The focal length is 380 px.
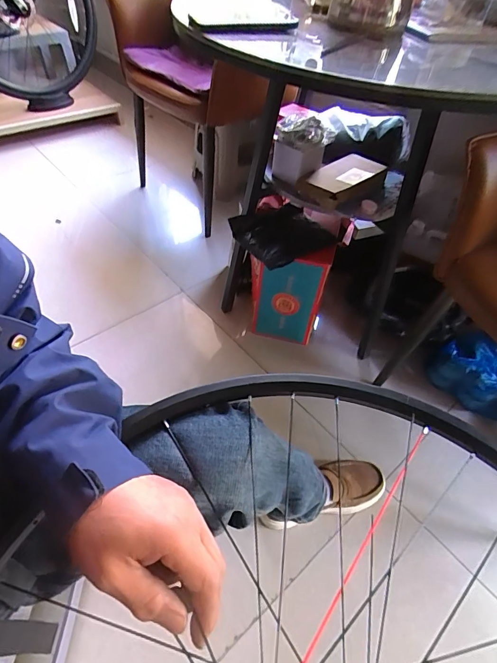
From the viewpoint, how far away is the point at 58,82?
2.057 meters

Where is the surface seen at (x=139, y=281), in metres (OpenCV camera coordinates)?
(-0.363, -0.167, 1.269)

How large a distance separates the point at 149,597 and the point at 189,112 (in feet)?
3.896

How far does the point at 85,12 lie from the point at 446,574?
2.398 metres

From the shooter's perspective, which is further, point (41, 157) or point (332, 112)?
point (41, 157)

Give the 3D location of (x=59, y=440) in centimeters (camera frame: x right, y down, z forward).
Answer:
(-14.9, 8.6, 29.9)

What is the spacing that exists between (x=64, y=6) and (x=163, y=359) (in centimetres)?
168.2

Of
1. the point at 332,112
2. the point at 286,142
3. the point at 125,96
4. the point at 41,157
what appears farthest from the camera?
the point at 125,96

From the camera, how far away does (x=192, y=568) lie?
27.0cm

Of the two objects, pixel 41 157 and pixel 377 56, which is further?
pixel 41 157

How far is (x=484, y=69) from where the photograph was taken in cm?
79.3

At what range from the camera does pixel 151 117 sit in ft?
6.692

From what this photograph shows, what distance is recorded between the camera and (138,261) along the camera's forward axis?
129.7cm

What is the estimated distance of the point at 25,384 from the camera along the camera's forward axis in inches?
12.87

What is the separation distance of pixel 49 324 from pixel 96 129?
1776 mm

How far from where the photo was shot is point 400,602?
70.8cm

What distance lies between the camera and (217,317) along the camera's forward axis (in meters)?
1.175

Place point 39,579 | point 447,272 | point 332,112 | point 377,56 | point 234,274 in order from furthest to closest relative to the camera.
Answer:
point 234,274 > point 332,112 > point 447,272 > point 377,56 > point 39,579

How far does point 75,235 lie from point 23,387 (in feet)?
4.018

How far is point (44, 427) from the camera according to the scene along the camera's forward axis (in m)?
0.308

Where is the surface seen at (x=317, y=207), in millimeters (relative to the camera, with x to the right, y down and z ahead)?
(147, -264, 811)

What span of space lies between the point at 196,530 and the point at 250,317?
86.0 cm

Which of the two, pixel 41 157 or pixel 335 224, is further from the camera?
pixel 41 157
